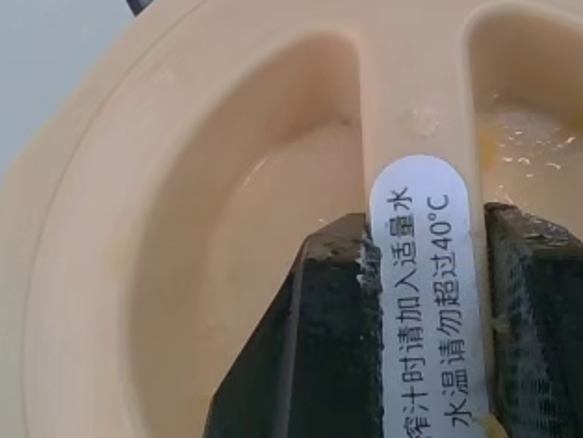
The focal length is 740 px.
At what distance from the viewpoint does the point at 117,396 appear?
11.1cm

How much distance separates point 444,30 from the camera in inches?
4.26

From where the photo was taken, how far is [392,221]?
9.5cm

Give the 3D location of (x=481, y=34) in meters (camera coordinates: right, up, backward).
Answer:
(0.029, 0.029, -0.110)

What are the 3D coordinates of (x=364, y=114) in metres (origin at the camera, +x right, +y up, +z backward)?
(0.010, 0.015, -0.105)

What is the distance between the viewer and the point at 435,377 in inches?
3.51

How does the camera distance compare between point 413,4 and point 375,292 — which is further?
point 413,4

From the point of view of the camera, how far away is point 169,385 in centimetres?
11.7

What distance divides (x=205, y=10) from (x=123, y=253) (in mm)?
41

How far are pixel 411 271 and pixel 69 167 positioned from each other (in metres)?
0.057

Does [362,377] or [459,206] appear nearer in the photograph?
[362,377]

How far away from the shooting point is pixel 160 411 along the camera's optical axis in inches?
4.46

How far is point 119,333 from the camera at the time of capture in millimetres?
111

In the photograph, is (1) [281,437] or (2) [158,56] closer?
(1) [281,437]

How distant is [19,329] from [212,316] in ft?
0.100

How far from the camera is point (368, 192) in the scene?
0.321 ft

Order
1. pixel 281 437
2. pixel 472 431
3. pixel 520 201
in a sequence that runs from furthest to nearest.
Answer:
1. pixel 520 201
2. pixel 472 431
3. pixel 281 437

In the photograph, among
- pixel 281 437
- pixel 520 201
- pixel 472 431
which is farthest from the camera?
pixel 520 201

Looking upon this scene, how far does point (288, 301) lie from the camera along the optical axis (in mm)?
79

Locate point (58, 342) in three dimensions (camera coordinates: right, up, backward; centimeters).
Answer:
(-3.4, -1.8, -11.1)
